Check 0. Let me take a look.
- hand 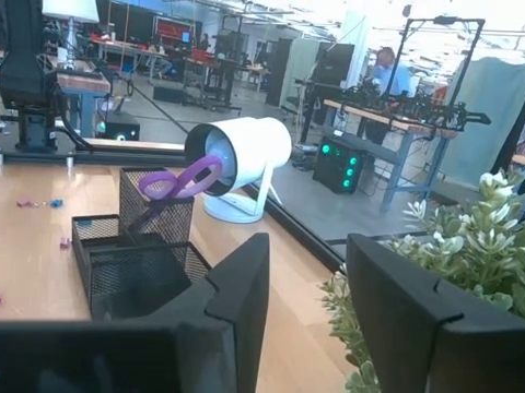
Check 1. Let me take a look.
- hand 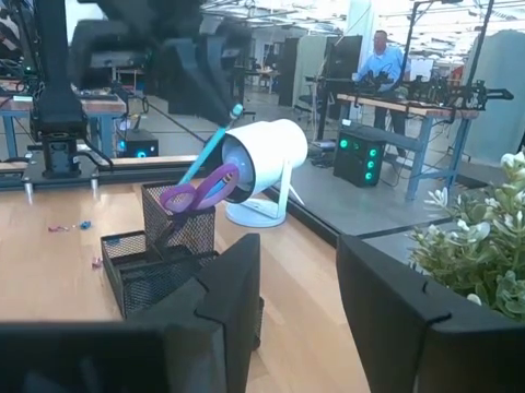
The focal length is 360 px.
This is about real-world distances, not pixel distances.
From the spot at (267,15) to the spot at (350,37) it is 1.03 m.
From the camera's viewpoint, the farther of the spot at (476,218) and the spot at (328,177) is the spot at (328,177).
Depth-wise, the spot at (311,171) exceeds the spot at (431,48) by 0.67 m.
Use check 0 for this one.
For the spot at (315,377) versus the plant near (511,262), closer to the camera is the plant near (511,262).
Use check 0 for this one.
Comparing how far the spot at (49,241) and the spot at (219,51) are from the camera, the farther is the spot at (219,51).
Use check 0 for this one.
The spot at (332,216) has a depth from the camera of 3.12 m.
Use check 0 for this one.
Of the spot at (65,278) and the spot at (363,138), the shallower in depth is the spot at (65,278).
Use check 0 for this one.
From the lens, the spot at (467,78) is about 3.46 m away.
